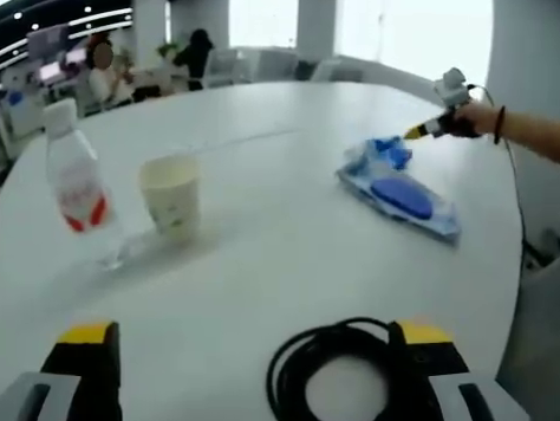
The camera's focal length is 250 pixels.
Q: Tell me the distance between the spot at pixel (327, 20) and the spot at pixel (64, 84). Report lengths in centimetres.
A: ~317 centimetres
Q: The spot at pixel (178, 75) and the spot at pixel (375, 46): distance? Report lengths in centimetres.
A: ~231 centimetres
Q: Find the distance between the spot at pixel (422, 62) and the spot at pixel (404, 293). Report lengths in centimetres.
A: ~250 centimetres
Q: For this image, determine the depth of the spot at pixel (217, 390). Report lengths in centimetres.
A: ~15 centimetres
Q: How far back from the lens is the spot at pixel (178, 75)? Report lengths in centimetres.
A: ~261 centimetres
Q: Which of these two is further from the camera: the spot at pixel (404, 293), the spot at pixel (422, 62)?
A: The spot at pixel (422, 62)
Q: Estimate the distance between the camera and the spot at pixel (327, 20). Report lengths in centimetres.
A: ~229 centimetres
Q: Distance of the spot at pixel (64, 84) from camera < 400 centimetres?
A: Yes
